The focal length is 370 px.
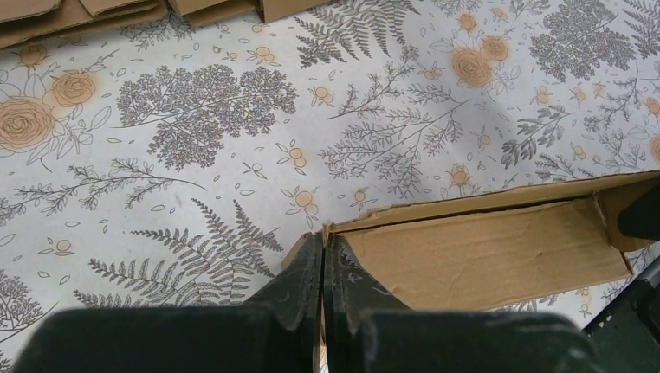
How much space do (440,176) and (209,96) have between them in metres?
0.19

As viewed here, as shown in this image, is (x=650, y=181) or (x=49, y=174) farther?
(x=49, y=174)

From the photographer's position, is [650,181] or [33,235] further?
[33,235]

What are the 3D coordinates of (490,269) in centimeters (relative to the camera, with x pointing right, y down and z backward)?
(7.9, 4.1, -17.9)

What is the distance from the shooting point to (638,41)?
1.394ft

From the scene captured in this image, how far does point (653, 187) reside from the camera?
0.598ft

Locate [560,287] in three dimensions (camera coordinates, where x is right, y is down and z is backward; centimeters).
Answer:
(12.0, 5.3, -18.9)

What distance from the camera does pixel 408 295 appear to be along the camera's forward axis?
166mm

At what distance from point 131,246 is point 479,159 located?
27.6 cm

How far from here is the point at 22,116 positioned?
0.25 m

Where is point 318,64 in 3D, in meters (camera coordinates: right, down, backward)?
(-0.010, -0.104, -0.320)

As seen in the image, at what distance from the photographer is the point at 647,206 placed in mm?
184

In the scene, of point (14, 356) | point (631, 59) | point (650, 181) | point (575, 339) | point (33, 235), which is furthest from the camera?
point (631, 59)

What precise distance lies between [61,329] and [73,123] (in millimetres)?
281

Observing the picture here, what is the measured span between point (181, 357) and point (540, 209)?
0.21 m

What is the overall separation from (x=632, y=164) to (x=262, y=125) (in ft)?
1.16

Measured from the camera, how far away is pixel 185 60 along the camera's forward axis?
29.5 cm

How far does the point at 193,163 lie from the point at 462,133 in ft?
0.73

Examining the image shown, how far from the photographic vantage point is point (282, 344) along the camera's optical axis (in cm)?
4.4

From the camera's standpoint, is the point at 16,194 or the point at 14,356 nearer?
the point at 14,356

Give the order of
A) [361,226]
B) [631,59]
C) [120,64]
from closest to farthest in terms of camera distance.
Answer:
[361,226] → [120,64] → [631,59]

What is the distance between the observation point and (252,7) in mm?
312

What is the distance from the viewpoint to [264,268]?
251 mm
